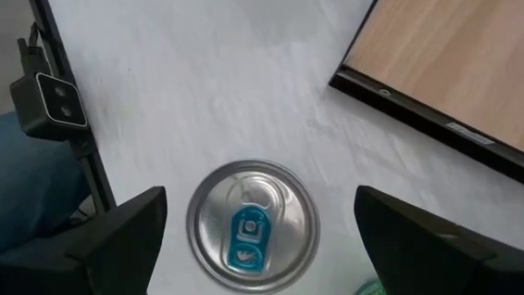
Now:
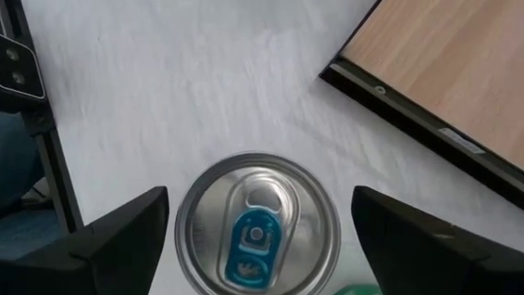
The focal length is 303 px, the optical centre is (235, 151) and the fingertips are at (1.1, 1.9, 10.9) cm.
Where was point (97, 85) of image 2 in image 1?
[130, 110]
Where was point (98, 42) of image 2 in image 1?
[129, 72]
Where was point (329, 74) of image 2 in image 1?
[336, 82]
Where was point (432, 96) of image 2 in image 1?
[436, 95]
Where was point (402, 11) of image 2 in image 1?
[398, 18]
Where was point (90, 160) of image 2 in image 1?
[128, 176]
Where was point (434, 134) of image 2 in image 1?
[445, 129]
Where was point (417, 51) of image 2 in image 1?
[417, 54]
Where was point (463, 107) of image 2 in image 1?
[467, 102]
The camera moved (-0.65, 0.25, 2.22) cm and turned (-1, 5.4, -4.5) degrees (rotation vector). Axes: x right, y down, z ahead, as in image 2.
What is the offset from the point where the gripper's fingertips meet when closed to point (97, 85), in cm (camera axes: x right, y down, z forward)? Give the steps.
Match in image 1: (130, 110)
Lens distortion: small
With the camera's turn undone = (130, 110) rotated by (1, -5.4, 4.5) degrees = (100, 93)
Disparity in y = 93 - 85 = 8 px, too small to triangulate
Depth by eye ≈ 24.1 cm
Right of the camera = (x - centre x) * depth / focal length = (97 - 235) * 24.1 / 303 = -11.0 cm
Down from the camera = (y - centre y) * depth / focal length = (85 - 151) * 24.1 / 303 = -5.2 cm
From the fingertips = (right, down, depth) - fingertips = (-11.0, -5.2, 24.1) - (1.1, 1.9, 10.9) = (-12.1, -7.1, 13.2) cm
Between the fingers? no
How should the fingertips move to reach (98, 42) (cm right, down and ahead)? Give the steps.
Match in image 1: (129, 72)
Lens distortion: small
With the camera's turn undone = (129, 72) rotated by (1, -5.4, 4.5) degrees = (102, 54)
Disparity in y = 54 - 42 = 12 px
Pixels from centre = 54 - 151 = -97 px
Depth = (focal length * move down - pixels from centre * move ahead) / disparity = (303 * 0.25 - (-97) * 2.22) / 12 = (75.75 - (-215.34)) / 12 = 291.09 / 12 = 24.3 cm
Right of the camera ≈ -11.1 cm
Down from the camera ≈ -8.8 cm
From the fingertips = (right, down, depth) - fingertips = (-11.1, -8.8, 24.3) - (1.1, 1.9, 10.9) = (-12.2, -10.7, 13.4) cm
Between the fingers? no
